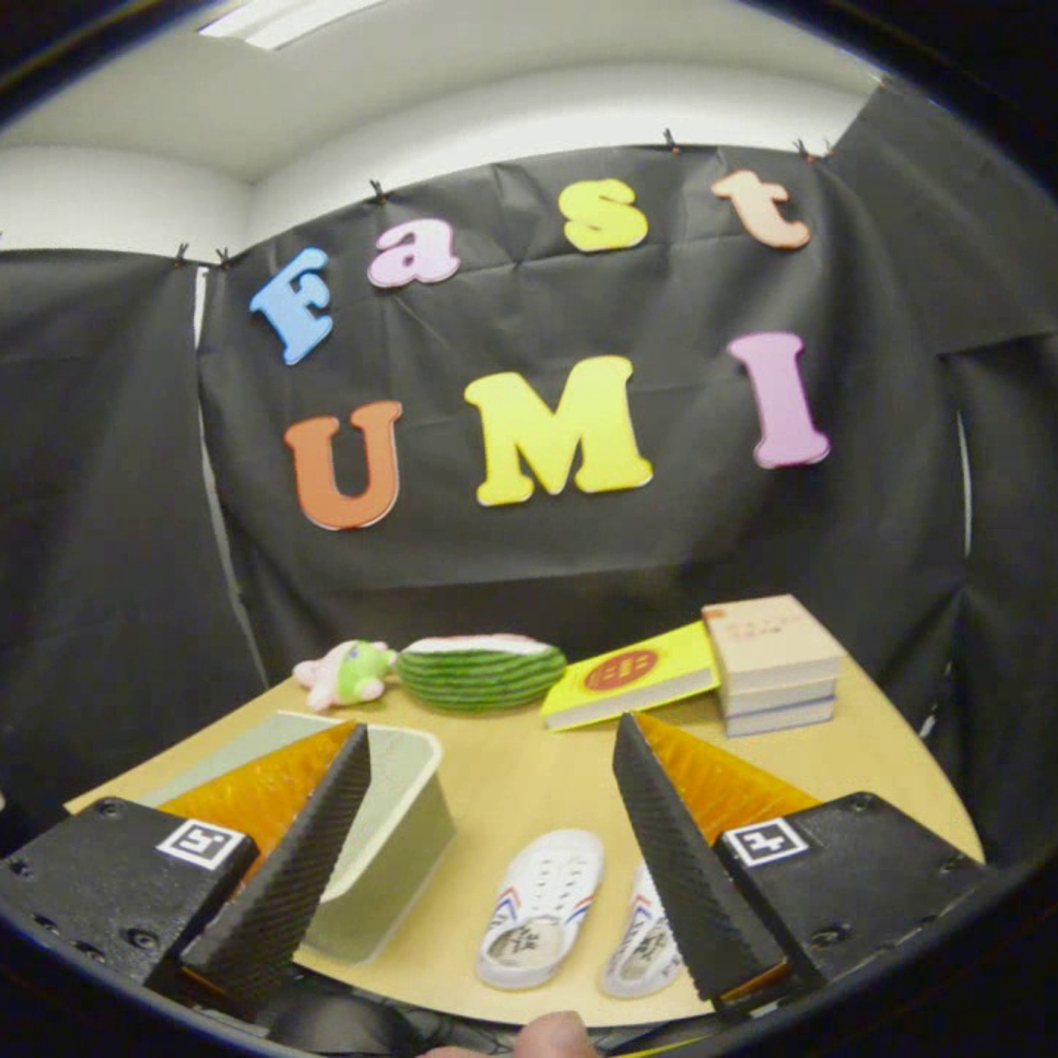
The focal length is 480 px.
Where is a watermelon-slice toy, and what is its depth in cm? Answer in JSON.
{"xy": [481, 672], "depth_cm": 76.3}
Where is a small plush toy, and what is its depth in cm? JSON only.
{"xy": [346, 673], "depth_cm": 90.2}
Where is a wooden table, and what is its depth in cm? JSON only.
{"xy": [554, 781], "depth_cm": 53.1}
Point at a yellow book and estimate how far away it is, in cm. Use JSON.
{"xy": [632, 678], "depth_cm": 69.2}
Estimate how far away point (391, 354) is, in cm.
120.5
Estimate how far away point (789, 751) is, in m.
0.479
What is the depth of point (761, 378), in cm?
86.4
